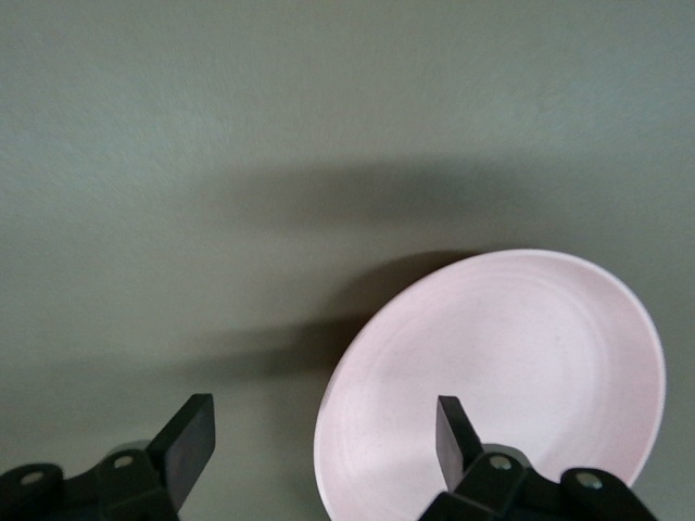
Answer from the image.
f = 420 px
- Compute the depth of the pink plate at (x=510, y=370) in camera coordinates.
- approx. 244 millimeters
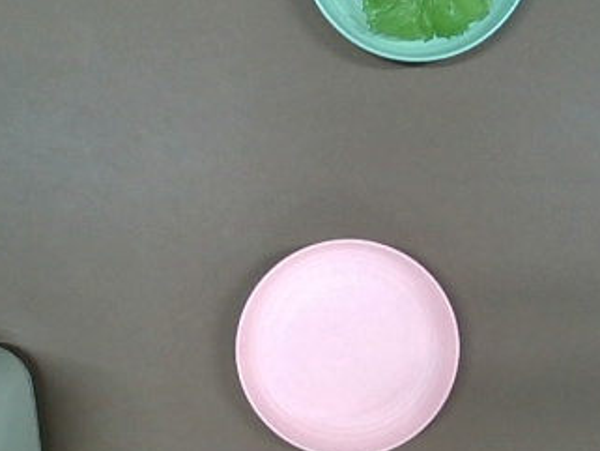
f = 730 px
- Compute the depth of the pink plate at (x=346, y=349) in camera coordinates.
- approx. 656 millimeters
